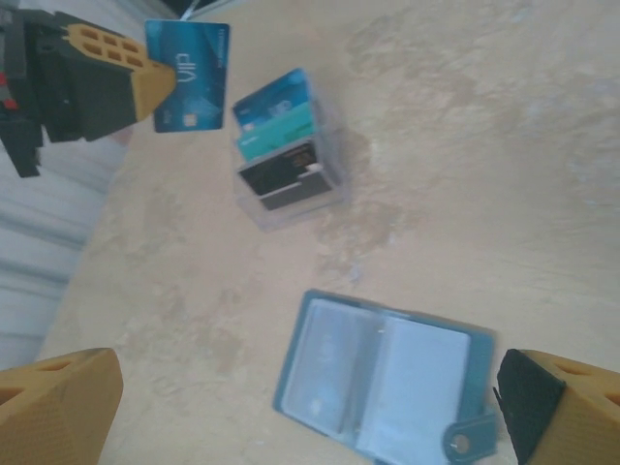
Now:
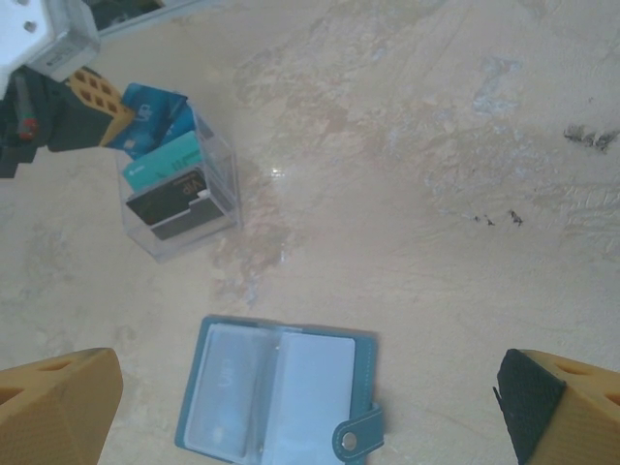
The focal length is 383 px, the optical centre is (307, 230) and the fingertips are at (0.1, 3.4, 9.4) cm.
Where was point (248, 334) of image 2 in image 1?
[351, 314]
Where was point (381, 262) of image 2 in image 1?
[506, 254]
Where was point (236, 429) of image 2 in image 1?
[334, 405]
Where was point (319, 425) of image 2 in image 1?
[424, 418]
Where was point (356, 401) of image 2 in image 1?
[466, 401]
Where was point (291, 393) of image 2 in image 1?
[393, 380]
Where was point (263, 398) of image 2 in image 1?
[363, 380]
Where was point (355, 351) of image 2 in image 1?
[468, 347]
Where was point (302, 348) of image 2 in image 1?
[409, 336]
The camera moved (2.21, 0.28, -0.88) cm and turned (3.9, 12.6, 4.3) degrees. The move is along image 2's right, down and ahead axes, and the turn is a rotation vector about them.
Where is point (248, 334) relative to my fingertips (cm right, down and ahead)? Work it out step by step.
In image 1: (351, 314)
Lens distortion: small
With the camera's turn undone = (351, 314) rotated by (-3.9, -12.6, -4.3) degrees = (274, 341)
Parallax in x = 274 - 248 = 26 px
Pixels from centre = 274 - 307 = -33 px
Depth = (focal length × move right - pixels from centre × move ahead) / parallax = (383 × 2.21 - (-33) × (-0.88)) / 26 = (846.43 - 29.04) / 26 = 817.39 / 26 = 31.4 cm
Right of the camera = (x - centre x) × depth / focal length = (248 - 307) × 31.4 / 383 = -4.8 cm
Down from the camera = (y - centre y) × depth / focal length = (334 - 230) × 31.4 / 383 = 8.5 cm
Offset = (right, down, depth) - fingertips = (-4.8, 8.5, 31.4) - (0.1, 3.4, 9.4) = (-4.9, 5.1, 22.0) cm
Between the fingers? no
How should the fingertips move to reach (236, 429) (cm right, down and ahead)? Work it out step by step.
In image 1: (334, 405)
Lens distortion: small
With the camera's turn undone = (334, 405) rotated by (-3.9, -12.6, -4.3) degrees = (264, 439)
Parallax in x = 264 - 236 = 28 px
Pixels from centre = 264 - 307 = -43 px
Depth = (focal length × move right - pixels from centre × move ahead) / parallax = (383 × 2.21 - (-43) × (-0.88)) / 28 = (846.43 - 37.84) / 28 = 808.59 / 28 = 28.9 cm
Right of the camera ≈ -5.4 cm
Down from the camera ≈ 15.2 cm
Offset = (right, down, depth) - fingertips = (-5.4, 15.2, 28.9) - (0.1, 3.4, 9.4) = (-5.5, 11.8, 19.5) cm
Between the fingers? no
